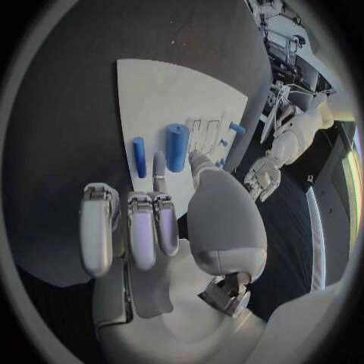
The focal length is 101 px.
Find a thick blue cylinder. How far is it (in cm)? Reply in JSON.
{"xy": [176, 147], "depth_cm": 14.1}
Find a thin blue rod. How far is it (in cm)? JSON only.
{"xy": [140, 156], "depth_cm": 12.3}
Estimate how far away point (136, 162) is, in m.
0.13
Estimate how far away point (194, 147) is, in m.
0.20
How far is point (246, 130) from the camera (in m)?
0.42
